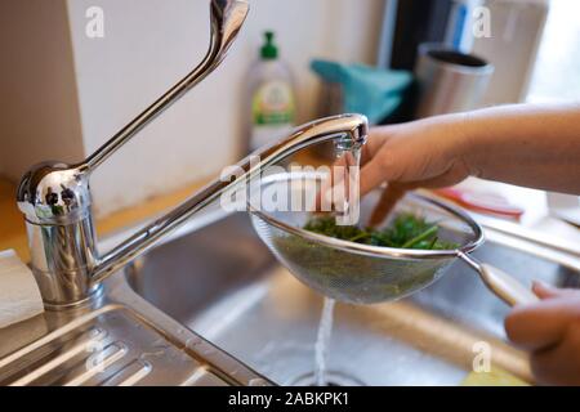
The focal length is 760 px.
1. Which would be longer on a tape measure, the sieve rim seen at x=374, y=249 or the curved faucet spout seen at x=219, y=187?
The bigger one is the curved faucet spout.
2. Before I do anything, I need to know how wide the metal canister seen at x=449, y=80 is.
The metal canister seen at x=449, y=80: about 10.5 centimeters.
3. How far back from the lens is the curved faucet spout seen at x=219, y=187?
I'd estimate 63.9 centimeters.
